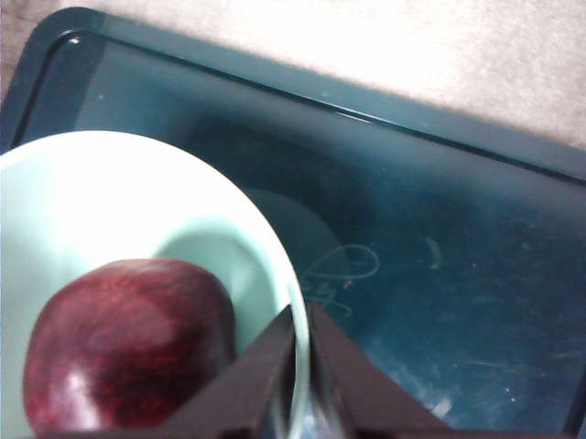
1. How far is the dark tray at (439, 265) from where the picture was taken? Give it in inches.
5.7 in
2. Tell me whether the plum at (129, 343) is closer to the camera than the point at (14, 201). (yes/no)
yes
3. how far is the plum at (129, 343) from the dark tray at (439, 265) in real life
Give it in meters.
0.102 m
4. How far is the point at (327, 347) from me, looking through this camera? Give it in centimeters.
9.3 cm
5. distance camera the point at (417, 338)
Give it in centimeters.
14.5 cm
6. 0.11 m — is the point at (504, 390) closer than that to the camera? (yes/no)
no
